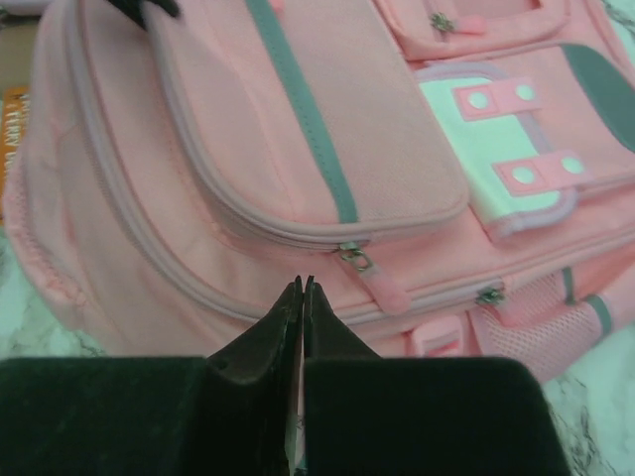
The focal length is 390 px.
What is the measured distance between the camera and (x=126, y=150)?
6.73 inches

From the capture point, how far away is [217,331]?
0.566 feet

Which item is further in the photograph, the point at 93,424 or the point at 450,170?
the point at 450,170

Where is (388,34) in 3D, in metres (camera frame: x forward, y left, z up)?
(0.242, -0.043, 0.129)

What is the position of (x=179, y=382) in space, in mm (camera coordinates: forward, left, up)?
(33, 12, -12)

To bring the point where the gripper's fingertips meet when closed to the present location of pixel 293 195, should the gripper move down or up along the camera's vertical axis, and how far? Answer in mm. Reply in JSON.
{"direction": "up", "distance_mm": 38}

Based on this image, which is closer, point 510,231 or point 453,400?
point 453,400

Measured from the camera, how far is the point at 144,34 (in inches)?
7.33

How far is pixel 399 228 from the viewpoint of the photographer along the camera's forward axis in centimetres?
17.9

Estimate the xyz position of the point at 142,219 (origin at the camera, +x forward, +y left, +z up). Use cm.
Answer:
(16.4, 7.5, 0.9)

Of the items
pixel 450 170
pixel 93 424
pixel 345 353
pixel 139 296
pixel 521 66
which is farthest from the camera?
pixel 521 66

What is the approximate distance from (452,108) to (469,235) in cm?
8.4

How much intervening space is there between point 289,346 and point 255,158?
3.75 inches

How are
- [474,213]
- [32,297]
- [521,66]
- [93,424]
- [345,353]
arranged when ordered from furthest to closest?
1. [32,297]
2. [521,66]
3. [474,213]
4. [345,353]
5. [93,424]

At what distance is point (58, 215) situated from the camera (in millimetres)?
198

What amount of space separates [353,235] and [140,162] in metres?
0.099

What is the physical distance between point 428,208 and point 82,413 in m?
0.176

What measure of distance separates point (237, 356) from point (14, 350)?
0.301m

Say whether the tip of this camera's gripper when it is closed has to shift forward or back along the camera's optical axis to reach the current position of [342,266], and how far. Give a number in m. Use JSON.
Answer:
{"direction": "forward", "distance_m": 0.032}

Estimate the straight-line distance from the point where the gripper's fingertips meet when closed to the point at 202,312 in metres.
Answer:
0.052

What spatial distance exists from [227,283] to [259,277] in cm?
1.4

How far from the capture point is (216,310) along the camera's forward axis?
0.542ft

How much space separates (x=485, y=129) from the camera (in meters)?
0.241

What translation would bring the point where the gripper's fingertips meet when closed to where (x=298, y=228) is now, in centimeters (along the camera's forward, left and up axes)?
(0.3, 0.3, 2.4)

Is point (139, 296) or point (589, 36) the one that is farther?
point (589, 36)

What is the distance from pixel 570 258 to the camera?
0.726 ft

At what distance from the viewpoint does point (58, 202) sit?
0.199 m
